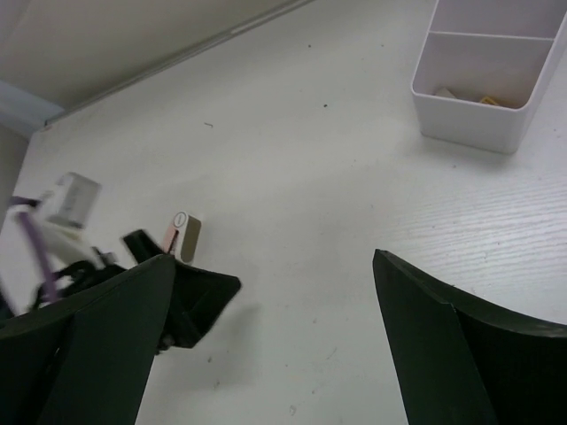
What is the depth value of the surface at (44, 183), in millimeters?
Its depth is about 677 mm.
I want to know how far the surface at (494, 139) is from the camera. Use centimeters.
30.9 cm.
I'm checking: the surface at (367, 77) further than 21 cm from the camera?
yes
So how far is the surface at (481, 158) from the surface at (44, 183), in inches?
Around 29.2 in, point to point.
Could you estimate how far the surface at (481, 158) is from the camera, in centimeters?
Around 33.2 cm.
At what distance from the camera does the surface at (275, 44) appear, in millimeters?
Somewhere near 521 mm.
